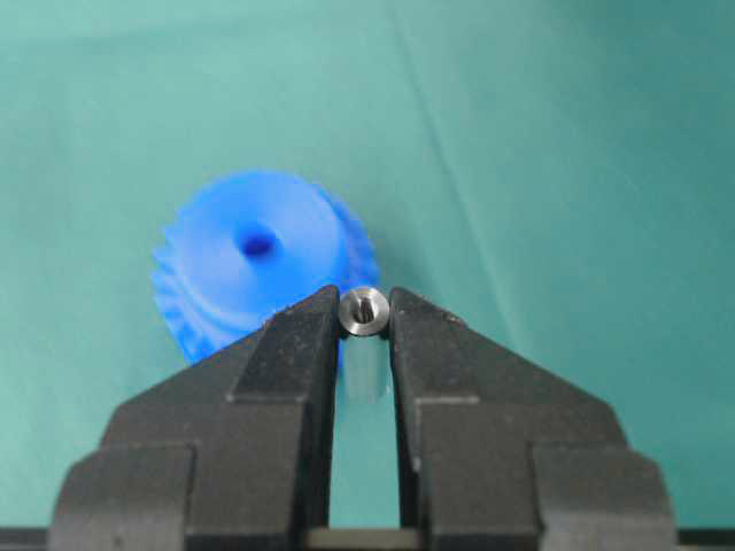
1. How much distance separates the camera from point (89,192)?
A. 5.1 centimeters
B. 32.0 centimeters
C. 9.4 centimeters
D. 17.3 centimeters
B
2. What's the depth of point (426,110) in this frame?
A. 15.9 centimeters
B. 34.1 centimeters
C. 23.3 centimeters
B
3. How far does the camera sit from point (478,312)?
A. 29.3 centimeters
B. 42.7 centimeters
A
4. How much distance lies between point (426,110) and point (478,312), point to point?
A. 6.6 centimeters
B. 10.4 centimeters
C. 4.2 centimeters
D. 2.7 centimeters
B
